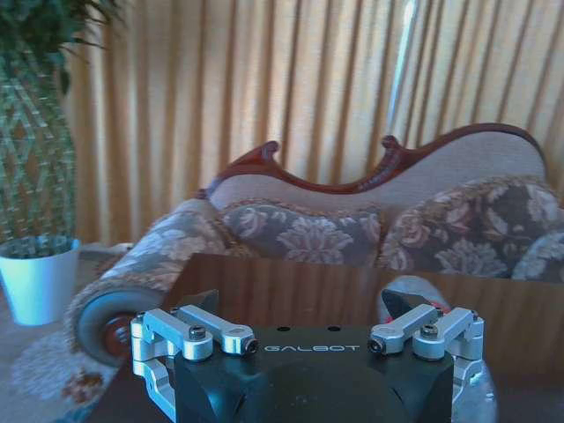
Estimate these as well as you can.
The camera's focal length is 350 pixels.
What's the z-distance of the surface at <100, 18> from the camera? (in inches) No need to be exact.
71 in
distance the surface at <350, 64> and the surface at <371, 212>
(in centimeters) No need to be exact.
102 cm
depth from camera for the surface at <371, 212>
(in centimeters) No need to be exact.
151 cm
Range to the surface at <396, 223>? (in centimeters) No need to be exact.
150 cm
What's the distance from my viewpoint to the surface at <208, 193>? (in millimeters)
1645 mm
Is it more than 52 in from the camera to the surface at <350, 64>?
Yes
